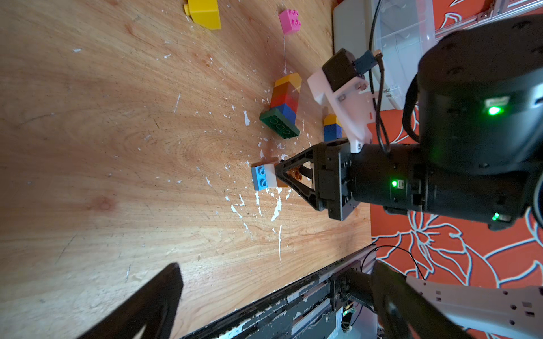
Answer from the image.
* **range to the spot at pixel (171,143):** 19 cm
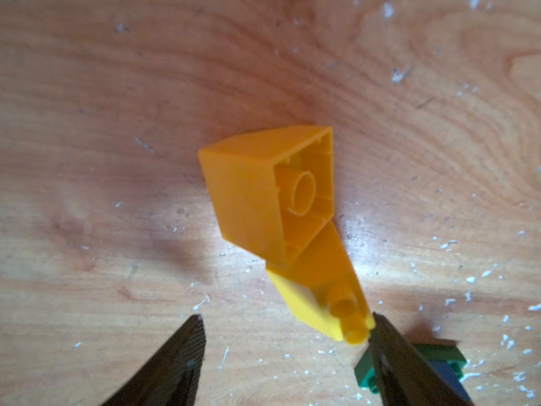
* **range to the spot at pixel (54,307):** 11 cm
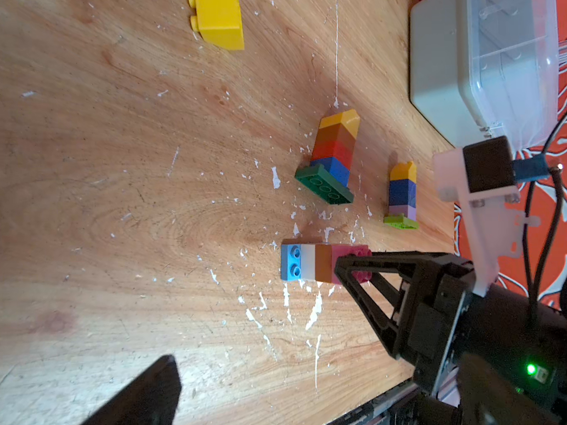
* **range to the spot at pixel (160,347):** 19 cm
